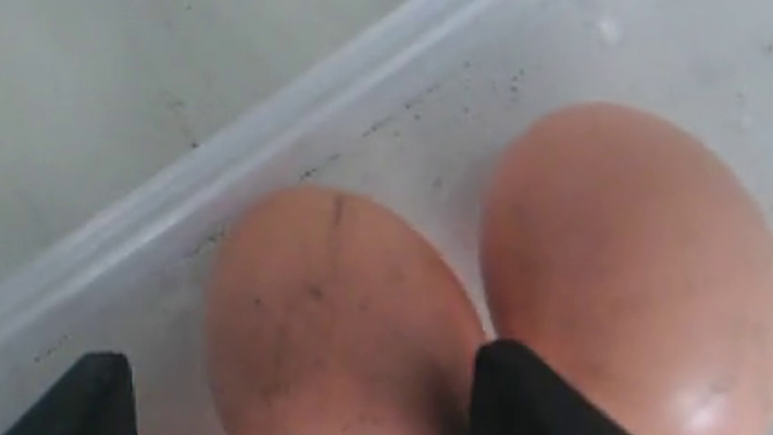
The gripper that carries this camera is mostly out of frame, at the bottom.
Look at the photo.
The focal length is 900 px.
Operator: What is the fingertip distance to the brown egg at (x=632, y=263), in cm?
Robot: Around 5.3 cm to the brown egg at (x=632, y=263).
